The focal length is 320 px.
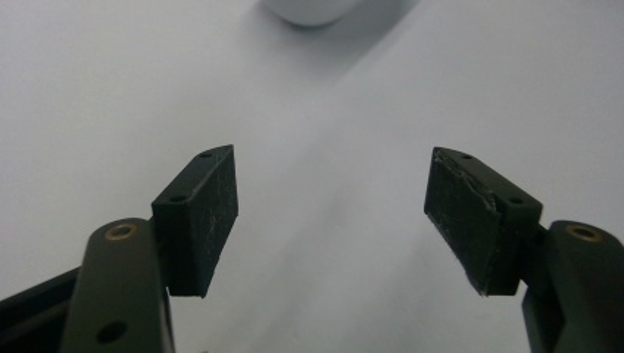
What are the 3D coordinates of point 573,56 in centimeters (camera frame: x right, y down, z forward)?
(18.2, -8.4, 22.1)

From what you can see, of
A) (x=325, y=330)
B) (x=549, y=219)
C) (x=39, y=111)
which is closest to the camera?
(x=325, y=330)

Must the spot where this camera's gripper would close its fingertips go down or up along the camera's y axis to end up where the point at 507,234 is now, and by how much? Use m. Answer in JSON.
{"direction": "down", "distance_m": 0.018}

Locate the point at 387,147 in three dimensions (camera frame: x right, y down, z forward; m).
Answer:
(0.046, -0.018, 0.195)

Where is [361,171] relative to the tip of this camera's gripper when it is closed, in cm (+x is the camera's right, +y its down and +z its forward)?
(2.4, 0.1, 8.2)

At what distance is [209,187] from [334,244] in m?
0.102

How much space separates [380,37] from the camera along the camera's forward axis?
0.225 meters

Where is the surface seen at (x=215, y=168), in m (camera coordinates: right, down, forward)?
(-0.028, -0.002, 0.091)

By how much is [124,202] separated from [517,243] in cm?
18.9

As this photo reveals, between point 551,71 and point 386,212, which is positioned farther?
point 551,71

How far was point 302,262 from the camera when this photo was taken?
0.171 metres

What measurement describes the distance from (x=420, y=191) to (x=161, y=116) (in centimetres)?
16.6

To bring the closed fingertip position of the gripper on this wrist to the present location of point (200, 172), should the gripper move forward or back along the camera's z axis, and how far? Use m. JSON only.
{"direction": "back", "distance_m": 0.020}

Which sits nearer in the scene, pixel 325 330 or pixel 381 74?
pixel 325 330

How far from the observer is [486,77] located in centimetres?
21.4

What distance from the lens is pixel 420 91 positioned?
0.688 feet

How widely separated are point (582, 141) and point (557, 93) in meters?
0.036

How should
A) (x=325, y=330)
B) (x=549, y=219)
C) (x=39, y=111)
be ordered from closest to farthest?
(x=325, y=330) → (x=549, y=219) → (x=39, y=111)

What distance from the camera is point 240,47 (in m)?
0.222

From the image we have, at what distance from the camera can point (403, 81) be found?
212mm

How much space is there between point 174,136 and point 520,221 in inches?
7.32

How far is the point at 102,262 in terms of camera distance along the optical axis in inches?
2.50

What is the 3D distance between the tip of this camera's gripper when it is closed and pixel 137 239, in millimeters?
60

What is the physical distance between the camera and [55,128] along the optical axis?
198 mm

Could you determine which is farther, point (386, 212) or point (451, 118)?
point (451, 118)

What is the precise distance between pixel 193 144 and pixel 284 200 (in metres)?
0.067

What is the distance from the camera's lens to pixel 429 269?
16.9 cm
